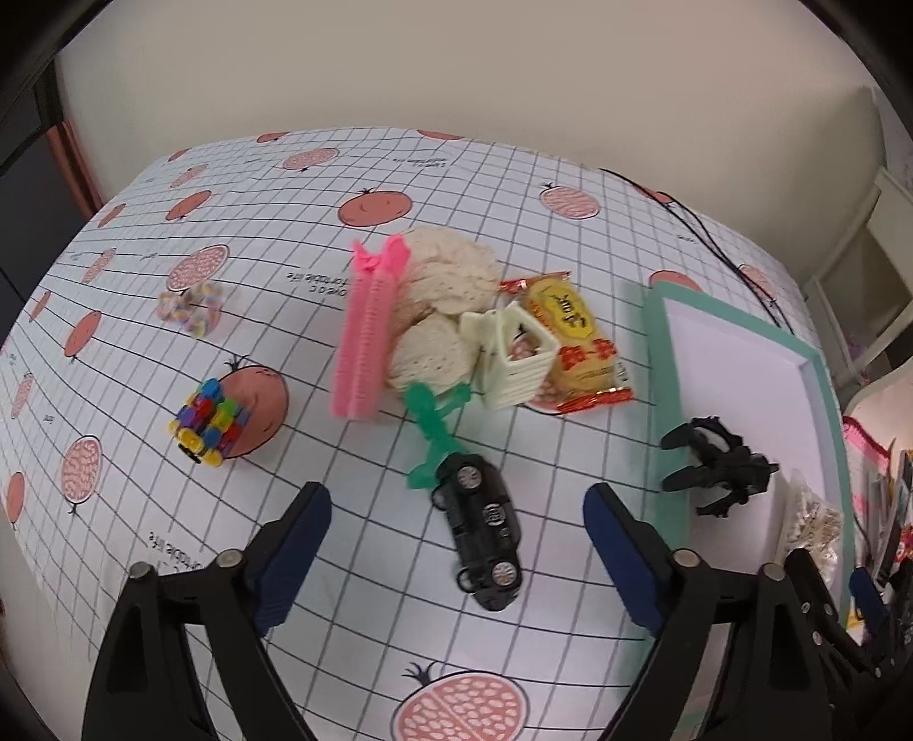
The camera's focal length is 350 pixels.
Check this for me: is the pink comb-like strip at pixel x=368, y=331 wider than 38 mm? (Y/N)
N.
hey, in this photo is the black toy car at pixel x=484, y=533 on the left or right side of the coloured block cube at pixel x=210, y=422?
Right.
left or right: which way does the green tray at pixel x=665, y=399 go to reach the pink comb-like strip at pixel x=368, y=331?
Left.
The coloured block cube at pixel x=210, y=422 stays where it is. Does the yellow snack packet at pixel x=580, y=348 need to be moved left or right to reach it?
Left.
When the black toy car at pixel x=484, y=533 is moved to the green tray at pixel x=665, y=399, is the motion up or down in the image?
Up.
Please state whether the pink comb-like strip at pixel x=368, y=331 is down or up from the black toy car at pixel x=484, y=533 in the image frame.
Up.
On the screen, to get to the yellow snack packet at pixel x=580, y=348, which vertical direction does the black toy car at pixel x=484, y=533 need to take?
Up.
